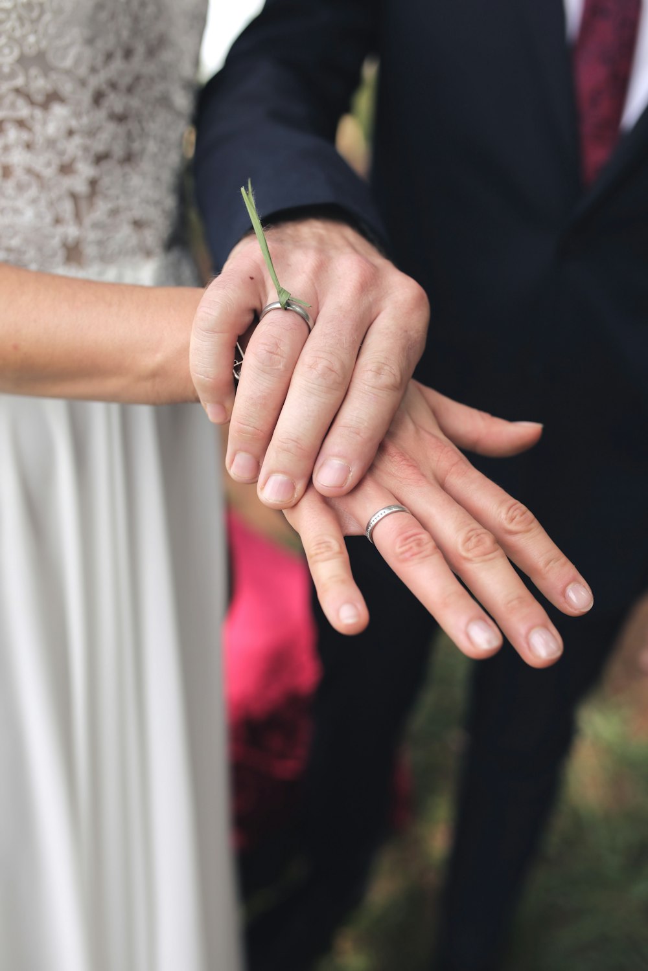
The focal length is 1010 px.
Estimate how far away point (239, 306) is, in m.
0.426
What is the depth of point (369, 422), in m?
0.419
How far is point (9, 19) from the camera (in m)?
0.474
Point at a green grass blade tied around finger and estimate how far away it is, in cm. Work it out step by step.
Position in the image: (264, 246)
Edges: (242, 186), (285, 309)
Size in the image = sqrt((285 - 242)^2 + (309 - 186)^2) = 130 px
Real size ≈ 5.5 cm
Depth = focal length * real size / size in the image = 1010 * 5.5 / 130 = 42.7 cm
